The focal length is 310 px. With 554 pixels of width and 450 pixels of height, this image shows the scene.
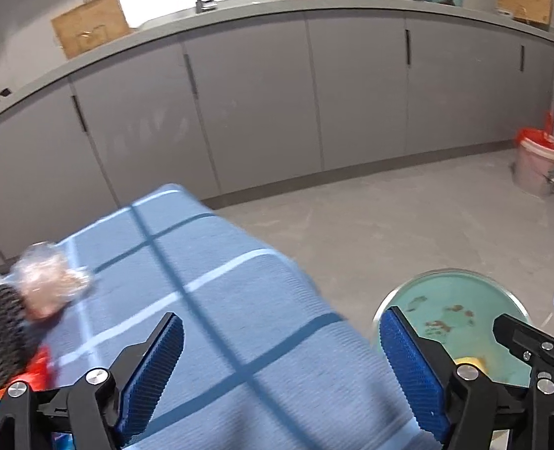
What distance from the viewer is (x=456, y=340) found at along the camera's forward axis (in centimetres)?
40.3

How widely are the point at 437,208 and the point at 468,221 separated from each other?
0.14m

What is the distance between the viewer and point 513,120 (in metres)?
1.28

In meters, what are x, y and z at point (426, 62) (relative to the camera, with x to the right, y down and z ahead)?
(0.624, -0.688, 1.043)

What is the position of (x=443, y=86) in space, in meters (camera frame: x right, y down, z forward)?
(0.735, -0.620, 1.119)

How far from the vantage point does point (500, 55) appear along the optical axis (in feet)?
3.43

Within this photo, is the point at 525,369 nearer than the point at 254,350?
No

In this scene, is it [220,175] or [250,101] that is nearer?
[250,101]

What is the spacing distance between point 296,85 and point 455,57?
29.61 inches

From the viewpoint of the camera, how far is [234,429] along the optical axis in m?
0.17

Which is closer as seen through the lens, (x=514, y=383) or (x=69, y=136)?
(x=514, y=383)

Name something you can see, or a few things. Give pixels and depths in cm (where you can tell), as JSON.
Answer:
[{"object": "blue checked tablecloth", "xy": [232, 305], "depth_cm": 25.3}, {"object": "red scrap", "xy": [39, 369], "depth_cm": 18.1}, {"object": "crumpled clear plastic bag", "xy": [47, 282]}]

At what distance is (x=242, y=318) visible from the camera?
0.788 feet

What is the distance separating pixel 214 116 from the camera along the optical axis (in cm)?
104.1

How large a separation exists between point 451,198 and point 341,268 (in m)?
0.62

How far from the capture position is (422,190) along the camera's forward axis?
3.963ft

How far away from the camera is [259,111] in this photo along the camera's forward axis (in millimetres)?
1066

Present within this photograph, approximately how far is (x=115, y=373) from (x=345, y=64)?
117.6 centimetres
